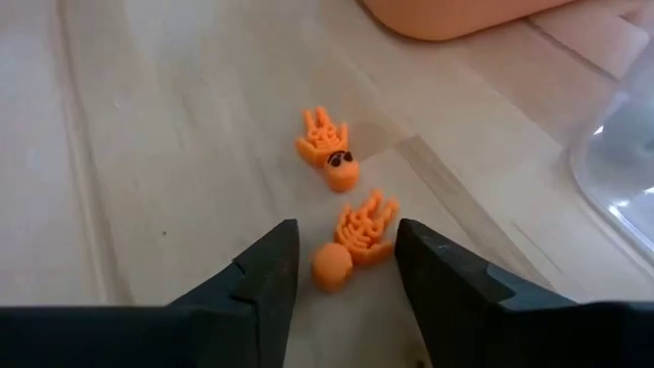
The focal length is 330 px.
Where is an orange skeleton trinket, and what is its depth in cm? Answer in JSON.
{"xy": [358, 248], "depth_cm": 9.9}
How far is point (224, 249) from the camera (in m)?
0.110
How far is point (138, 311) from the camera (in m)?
0.035
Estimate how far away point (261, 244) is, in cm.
8.5
